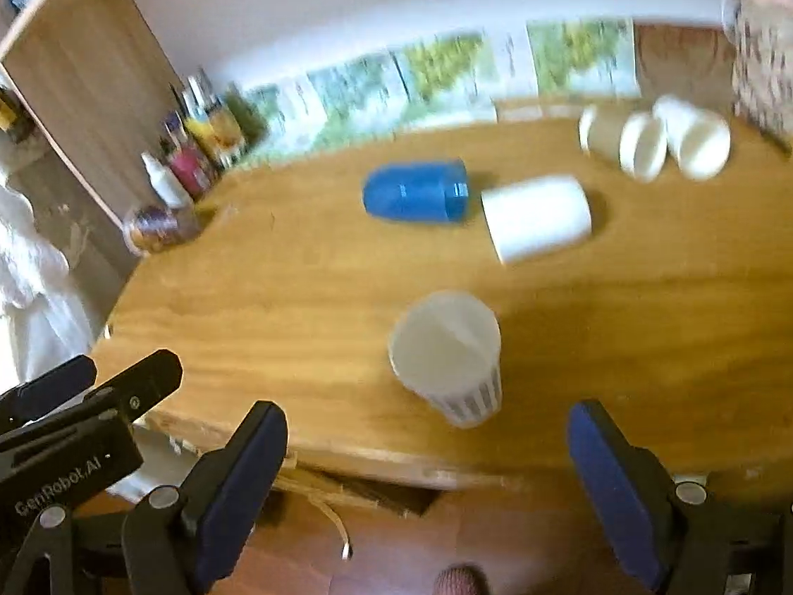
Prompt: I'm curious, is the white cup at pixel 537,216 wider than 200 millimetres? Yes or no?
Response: No.

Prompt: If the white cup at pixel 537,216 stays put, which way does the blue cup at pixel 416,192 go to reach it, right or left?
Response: Right.

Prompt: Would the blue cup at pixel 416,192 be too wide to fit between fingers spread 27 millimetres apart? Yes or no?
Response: Yes.

